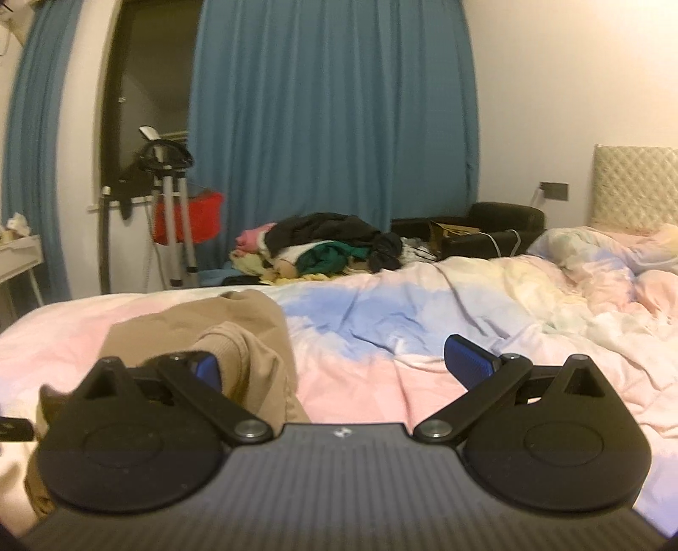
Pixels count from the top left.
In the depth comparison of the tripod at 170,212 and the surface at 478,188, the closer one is the tripod at 170,212.
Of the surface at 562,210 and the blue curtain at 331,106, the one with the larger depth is the blue curtain at 331,106.
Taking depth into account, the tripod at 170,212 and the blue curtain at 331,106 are 1.0 m apart.
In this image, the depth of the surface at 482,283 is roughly 0.6 m.
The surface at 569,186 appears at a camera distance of 1.2 m.
